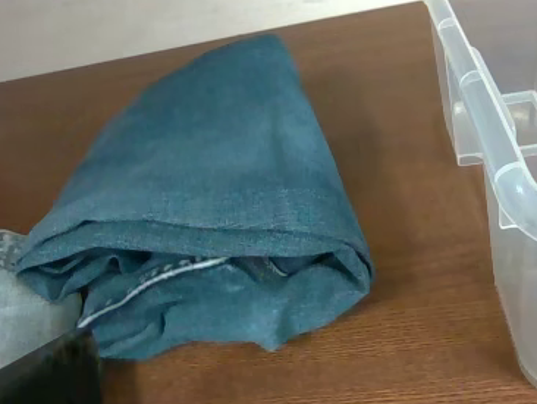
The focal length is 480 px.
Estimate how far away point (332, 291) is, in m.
0.26
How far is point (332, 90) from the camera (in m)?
0.46
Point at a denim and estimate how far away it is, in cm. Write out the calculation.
Pixel: (198, 228)
Opposite edges: (33, 286), (333, 163)
Span in pixels = √((333 − 33)² + (286 − 163)²) = 324 px
Actual span ≈ 18.1 cm
Distance = focal length × actual span ÷ span in pixels = 480 × 18.1 ÷ 324 = 26.8 cm
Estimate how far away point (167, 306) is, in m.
0.27
